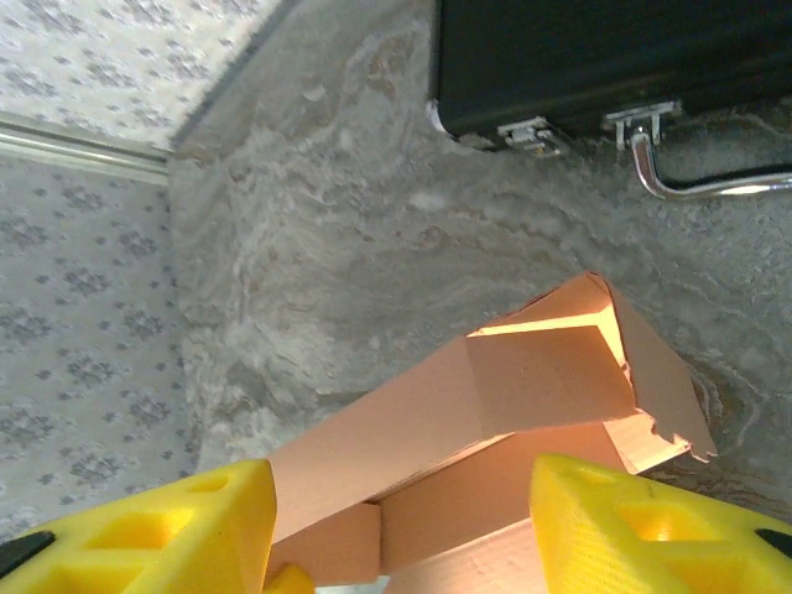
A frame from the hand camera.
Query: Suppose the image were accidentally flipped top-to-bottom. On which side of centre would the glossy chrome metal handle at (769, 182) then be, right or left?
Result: right
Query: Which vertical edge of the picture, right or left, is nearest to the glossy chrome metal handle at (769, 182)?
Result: right
